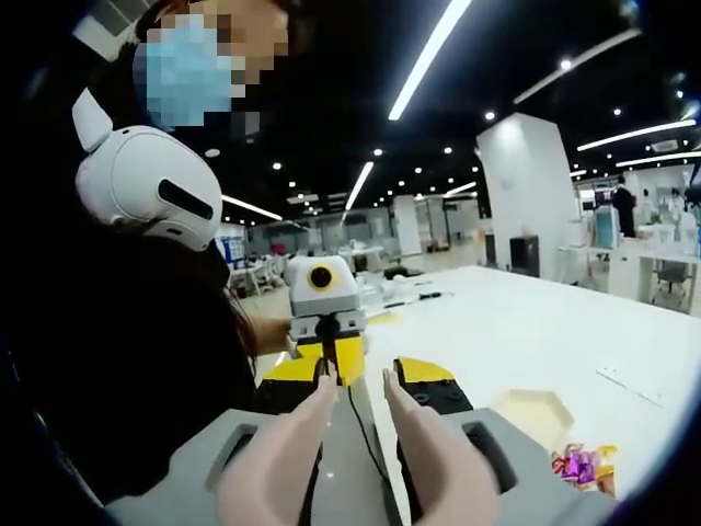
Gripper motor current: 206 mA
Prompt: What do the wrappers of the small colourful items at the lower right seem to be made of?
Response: They seem to be made of shiny plastic or foil.

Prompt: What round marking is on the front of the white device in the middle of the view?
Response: A yellow ring around a dark centre

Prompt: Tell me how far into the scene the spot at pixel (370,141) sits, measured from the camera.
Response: The distance from the camera to the spot at pixel (370,141) is 3.53 m.

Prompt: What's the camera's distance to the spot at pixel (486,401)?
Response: The spot at pixel (486,401) has a depth from the camera of 0.40 m.

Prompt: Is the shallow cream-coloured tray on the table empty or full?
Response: The tray looks empty.

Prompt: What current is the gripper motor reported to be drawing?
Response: 206 mA

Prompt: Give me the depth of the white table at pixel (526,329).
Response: Along the camera's viewing axis, the white table at pixel (526,329) is 0.65 m out.

